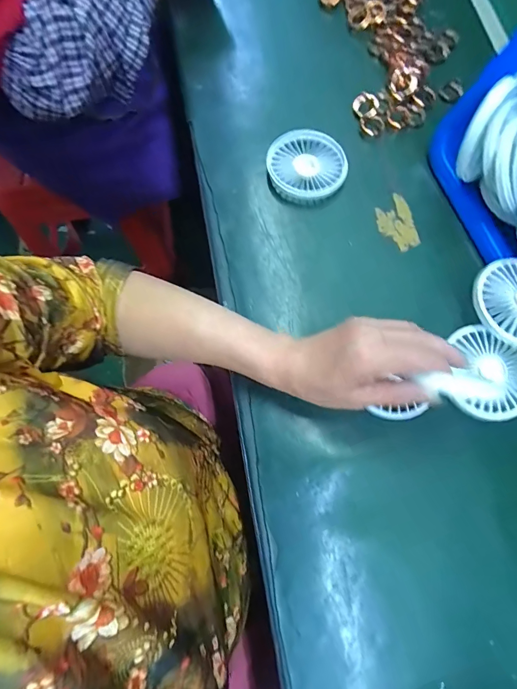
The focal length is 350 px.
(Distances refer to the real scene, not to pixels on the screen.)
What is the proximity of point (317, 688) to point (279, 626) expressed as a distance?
1.89 inches

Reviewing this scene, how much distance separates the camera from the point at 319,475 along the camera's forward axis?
1.047 ft

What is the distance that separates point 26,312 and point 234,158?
29.3 cm

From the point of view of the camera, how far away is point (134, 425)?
239mm

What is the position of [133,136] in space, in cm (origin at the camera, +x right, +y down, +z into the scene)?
(-21.5, -35.9, 60.7)

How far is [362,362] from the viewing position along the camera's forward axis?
0.813 ft

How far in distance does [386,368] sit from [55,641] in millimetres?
230

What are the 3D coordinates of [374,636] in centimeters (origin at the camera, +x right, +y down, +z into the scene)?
(9.5, 23.8, 28.7)

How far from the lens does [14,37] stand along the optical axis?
0.355m

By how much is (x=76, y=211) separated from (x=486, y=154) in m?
0.729

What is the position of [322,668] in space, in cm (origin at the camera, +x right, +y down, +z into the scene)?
(5.0, 25.4, 27.7)

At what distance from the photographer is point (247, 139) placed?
41.5cm

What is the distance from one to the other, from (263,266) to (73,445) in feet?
0.825

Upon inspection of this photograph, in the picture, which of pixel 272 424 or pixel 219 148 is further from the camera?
pixel 219 148

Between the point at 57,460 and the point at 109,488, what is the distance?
1.33 inches

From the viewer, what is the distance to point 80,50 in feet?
1.272

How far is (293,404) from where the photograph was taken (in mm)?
341

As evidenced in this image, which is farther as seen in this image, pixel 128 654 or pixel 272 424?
pixel 272 424

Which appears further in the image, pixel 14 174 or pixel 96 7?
pixel 14 174

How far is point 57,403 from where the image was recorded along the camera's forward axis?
0.202m

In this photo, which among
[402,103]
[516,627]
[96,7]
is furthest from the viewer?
[402,103]

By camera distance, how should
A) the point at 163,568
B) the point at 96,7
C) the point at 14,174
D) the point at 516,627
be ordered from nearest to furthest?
the point at 163,568
the point at 516,627
the point at 96,7
the point at 14,174

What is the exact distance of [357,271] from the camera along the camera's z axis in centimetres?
38.2
